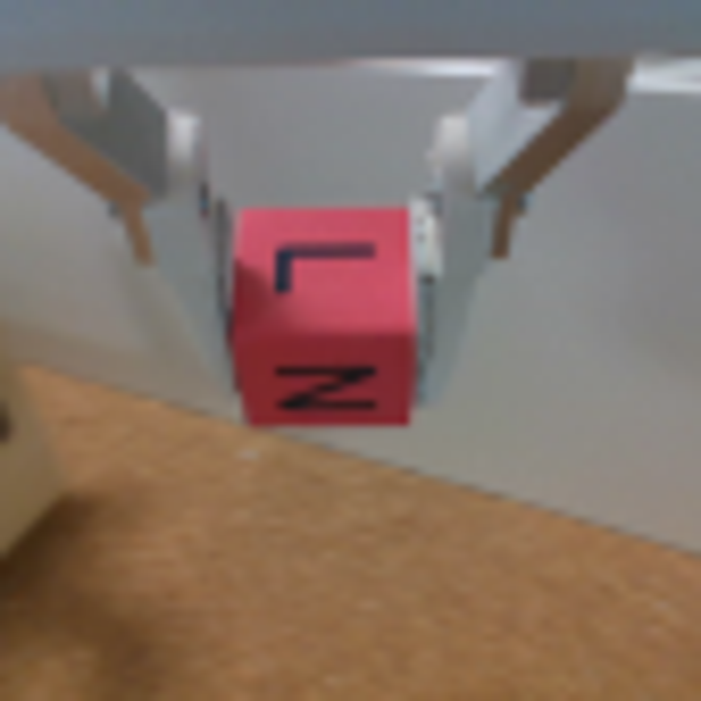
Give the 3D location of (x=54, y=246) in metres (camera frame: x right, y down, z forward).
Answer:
(-0.185, -0.064, 0.535)

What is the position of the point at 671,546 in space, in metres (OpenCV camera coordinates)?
(0.161, 0.101, 0.456)

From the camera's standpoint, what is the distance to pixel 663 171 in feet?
1.078

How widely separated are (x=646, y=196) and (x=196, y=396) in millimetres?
330

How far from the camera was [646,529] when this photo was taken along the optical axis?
0.457 meters

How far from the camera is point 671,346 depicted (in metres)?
0.376

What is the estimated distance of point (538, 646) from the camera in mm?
419

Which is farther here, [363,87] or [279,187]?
[279,187]

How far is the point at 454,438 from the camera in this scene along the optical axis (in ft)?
1.556

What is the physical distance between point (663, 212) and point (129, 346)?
1.162 ft

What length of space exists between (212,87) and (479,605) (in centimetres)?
28.1

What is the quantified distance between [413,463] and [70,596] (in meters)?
0.199

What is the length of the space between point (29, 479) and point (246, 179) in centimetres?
20.7

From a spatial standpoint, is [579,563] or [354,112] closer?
[354,112]

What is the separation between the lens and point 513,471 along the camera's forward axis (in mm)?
472

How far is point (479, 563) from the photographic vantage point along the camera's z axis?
460 millimetres

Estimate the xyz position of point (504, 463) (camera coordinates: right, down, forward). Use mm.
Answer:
(78, 60, 470)

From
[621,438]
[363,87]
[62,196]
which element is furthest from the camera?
[62,196]

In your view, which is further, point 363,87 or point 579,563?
point 579,563

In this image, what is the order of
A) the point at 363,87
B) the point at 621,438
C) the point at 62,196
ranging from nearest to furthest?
the point at 363,87
the point at 621,438
the point at 62,196

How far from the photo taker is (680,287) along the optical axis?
1.172 feet

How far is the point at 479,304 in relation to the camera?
406 millimetres

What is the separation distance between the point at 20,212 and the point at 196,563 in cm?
23.4
